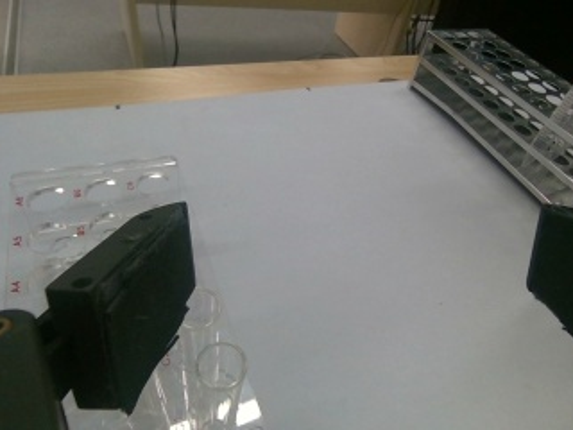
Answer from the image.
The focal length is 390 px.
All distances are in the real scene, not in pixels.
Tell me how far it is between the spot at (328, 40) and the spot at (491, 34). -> about 190.3 centimeters
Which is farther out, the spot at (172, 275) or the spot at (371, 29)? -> the spot at (371, 29)
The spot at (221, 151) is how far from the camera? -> about 34.8 centimeters
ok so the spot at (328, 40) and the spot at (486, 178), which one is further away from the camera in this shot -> the spot at (328, 40)
